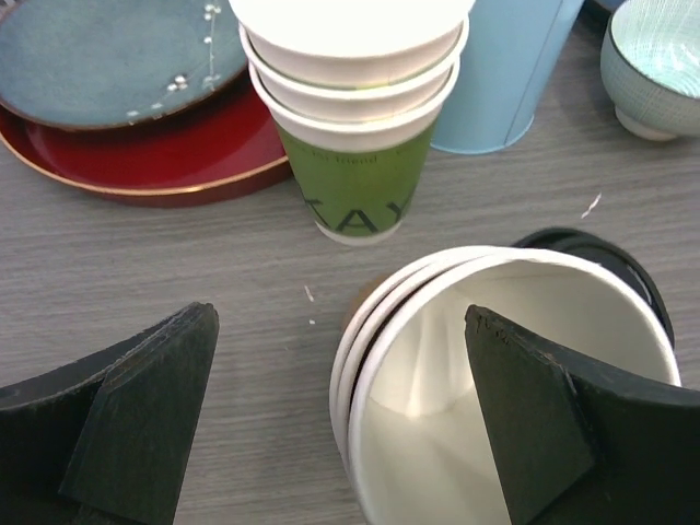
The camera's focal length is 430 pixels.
From the lens, pixel column 657, row 403 is about 6.2 centimetres away.
Out of pixel column 144, row 198 and pixel column 182, row 318, closest to the camera is pixel column 182, row 318.
Out of pixel column 534, row 357 and pixel column 428, row 20, closest to the camera is pixel column 534, row 357.
